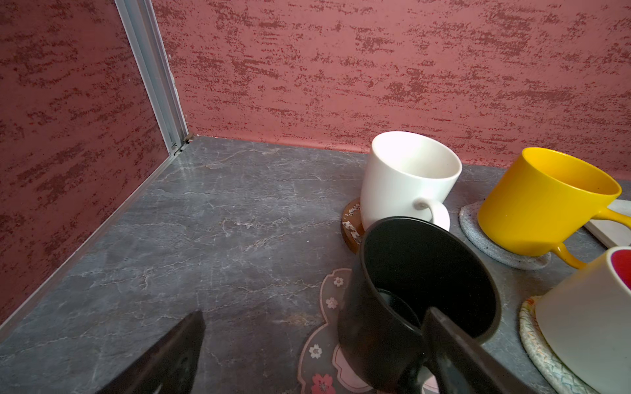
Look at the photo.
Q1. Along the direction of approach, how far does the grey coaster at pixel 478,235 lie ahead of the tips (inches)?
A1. 6.8

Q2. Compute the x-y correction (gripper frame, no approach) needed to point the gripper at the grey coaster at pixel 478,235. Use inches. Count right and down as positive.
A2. +8.6, +3.4

